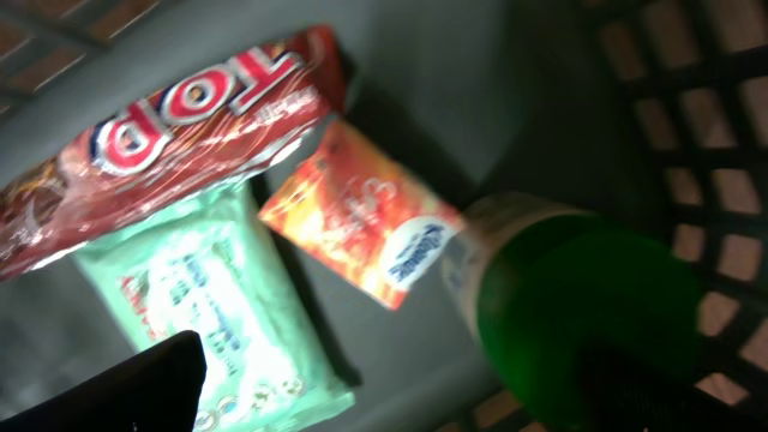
**Question:** To reach the teal packet in this image, which way should the red snack bag at x=209, y=131 go vertically?
**Answer:** down

**Question:** quick one: does the red snack bag at x=209, y=131 move right or left to get to the green-lidded bottle?
**Answer:** right

**Question:** to bring the teal packet to the green-lidded bottle, closer to camera or farther from camera?
**Answer:** closer

**Question:** Up or down: where is the red snack bag at x=209, y=131 in the image relative to the green-lidded bottle?
**Answer:** up

**Question:** If the teal packet were picked up and set down at the green-lidded bottle, which way would it have moved across the image: left or right?
**Answer:** right

